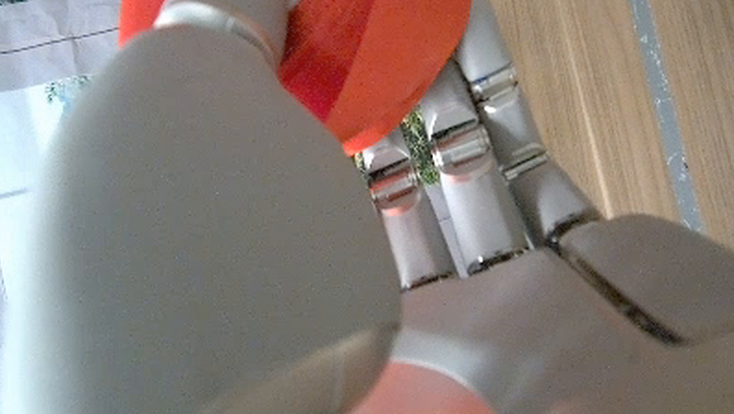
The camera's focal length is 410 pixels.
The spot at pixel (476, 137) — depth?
115 millimeters.
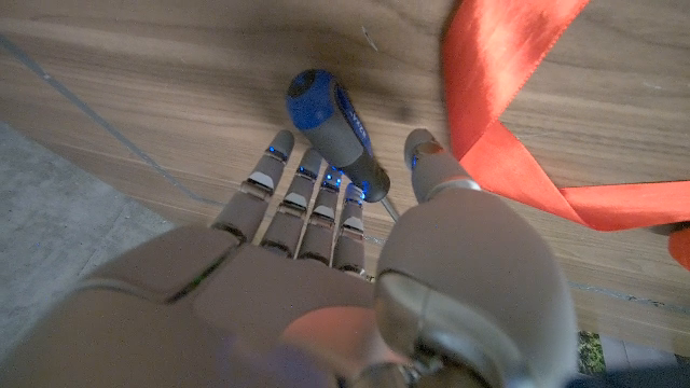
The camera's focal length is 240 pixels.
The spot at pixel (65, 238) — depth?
454 millimeters.
